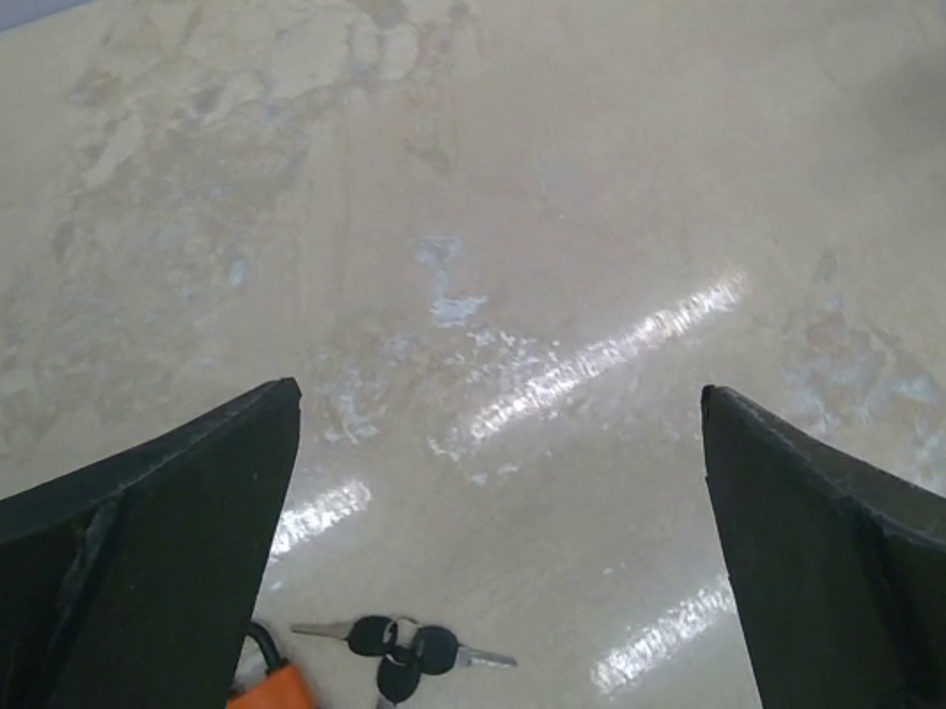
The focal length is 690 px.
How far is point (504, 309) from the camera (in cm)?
40.3
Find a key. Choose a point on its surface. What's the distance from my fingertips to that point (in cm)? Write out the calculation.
Where the fingertips would meet: pixel (497, 403), depth ≈ 14.8 cm
Key: pixel (372, 637), depth ≈ 33.7 cm
Ahead = object depth − fingertip depth = 33.7 − 14.8 = 18.9 cm
Right of the fingertips ≈ -7.2 cm
Down from the fingertips ≈ 14.6 cm
Straight-line distance = √(ahead² + right² + down²) = √(18.9² + (-7.2)² + 14.6²) = 24.9 cm
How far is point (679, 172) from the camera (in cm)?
44.2
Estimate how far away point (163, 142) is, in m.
0.408
